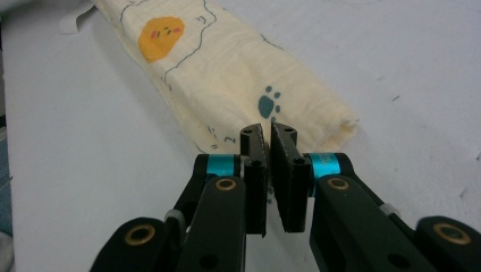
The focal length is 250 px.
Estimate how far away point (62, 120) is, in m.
0.189
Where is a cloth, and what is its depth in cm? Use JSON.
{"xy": [233, 83], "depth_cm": 14.4}
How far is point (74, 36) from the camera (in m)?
0.248
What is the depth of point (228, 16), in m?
0.175
